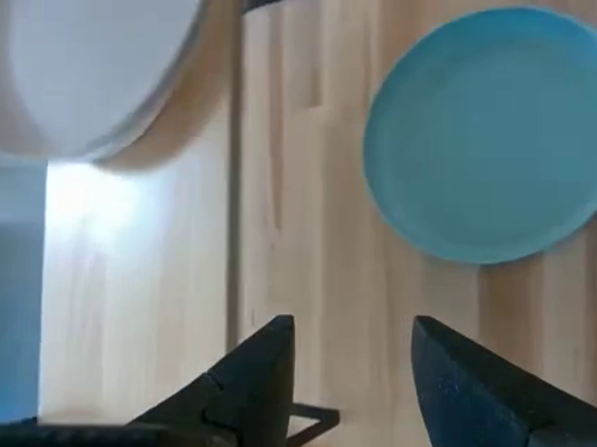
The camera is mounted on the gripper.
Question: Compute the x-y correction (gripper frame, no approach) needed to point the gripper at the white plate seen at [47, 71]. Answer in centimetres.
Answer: 22.6 cm left / 7.2 cm up.

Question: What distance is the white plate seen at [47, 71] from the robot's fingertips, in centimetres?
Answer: 37.5 cm.

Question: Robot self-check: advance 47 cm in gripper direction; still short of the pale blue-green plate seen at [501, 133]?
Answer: No.

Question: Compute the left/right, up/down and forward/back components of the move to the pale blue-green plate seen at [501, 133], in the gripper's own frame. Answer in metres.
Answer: 0.126 m right / 0.027 m up / 0.255 m forward.

